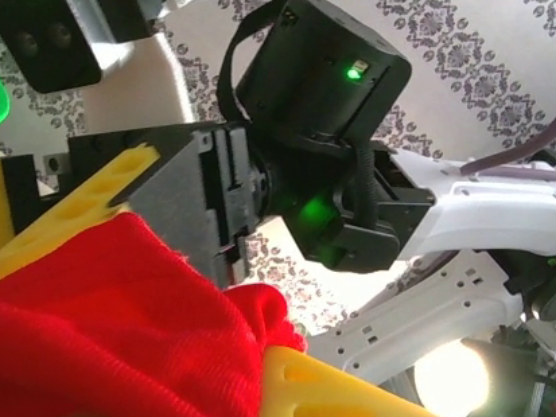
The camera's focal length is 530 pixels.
<question>i need the depth for the surface at (x=132, y=378)
[A] 12.1 centimetres
[B] 6.3 centimetres
[C] 3.3 centimetres</question>
<answer>[B]</answer>
<question>Which is farther from the spot the photo was taken from, the surface at (x=124, y=405) or the surface at (x=430, y=27)?
[A] the surface at (x=124, y=405)
[B] the surface at (x=430, y=27)</question>
<answer>[B]</answer>
<question>What depth would a depth sensor at the camera report for the surface at (x=391, y=397)?
[A] 3.9 centimetres
[B] 7.5 centimetres
[C] 14.6 centimetres</question>
<answer>[B]</answer>
<question>Depth estimate for the surface at (x=241, y=238), please.
[A] 4.6 centimetres
[B] 19.9 centimetres
[C] 9.6 centimetres</question>
<answer>[B]</answer>
<question>Roughly how far is the surface at (x=430, y=27) from the surface at (x=241, y=238) in the actual scene?
[A] 57.0 centimetres
[B] 91.2 centimetres</question>
<answer>[A]</answer>
<question>how far away is the surface at (x=171, y=67) from the camera in this shot
[A] 36.6 centimetres
[B] 10.8 centimetres
[C] 19.9 centimetres</question>
<answer>[C]</answer>
